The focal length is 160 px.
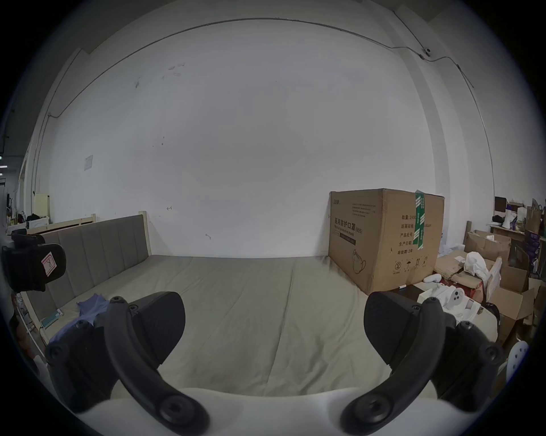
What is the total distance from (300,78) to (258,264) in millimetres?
1540

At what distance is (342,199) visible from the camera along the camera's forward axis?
97.3 centimetres

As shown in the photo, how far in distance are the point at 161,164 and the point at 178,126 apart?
1.128ft

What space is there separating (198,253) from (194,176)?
1.972 feet

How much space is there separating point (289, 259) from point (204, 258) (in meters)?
0.643

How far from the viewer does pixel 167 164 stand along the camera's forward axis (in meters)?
1.077

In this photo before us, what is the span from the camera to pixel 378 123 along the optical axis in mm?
1081

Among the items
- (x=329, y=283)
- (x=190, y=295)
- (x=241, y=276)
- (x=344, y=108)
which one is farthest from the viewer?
(x=344, y=108)

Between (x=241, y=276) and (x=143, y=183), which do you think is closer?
(x=241, y=276)

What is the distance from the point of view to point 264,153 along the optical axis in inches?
43.76

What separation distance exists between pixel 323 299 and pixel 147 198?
1458mm

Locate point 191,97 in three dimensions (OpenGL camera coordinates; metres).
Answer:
(-0.695, 1.035, -1.016)

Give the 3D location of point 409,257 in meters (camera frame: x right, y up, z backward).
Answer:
(0.674, -0.195, -0.594)

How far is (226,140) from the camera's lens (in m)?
1.086

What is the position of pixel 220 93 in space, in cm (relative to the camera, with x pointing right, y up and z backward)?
(-43.2, 102.9, -102.9)

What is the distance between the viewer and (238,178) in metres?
1.126

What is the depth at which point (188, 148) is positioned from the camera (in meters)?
1.074

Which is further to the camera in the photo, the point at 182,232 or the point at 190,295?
the point at 182,232

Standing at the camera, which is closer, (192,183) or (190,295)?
(190,295)

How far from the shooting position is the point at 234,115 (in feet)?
3.485

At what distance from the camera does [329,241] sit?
3.945ft

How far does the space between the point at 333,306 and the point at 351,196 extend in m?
0.597

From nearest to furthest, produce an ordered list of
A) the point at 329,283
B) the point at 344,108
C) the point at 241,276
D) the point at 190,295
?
1. the point at 190,295
2. the point at 329,283
3. the point at 241,276
4. the point at 344,108
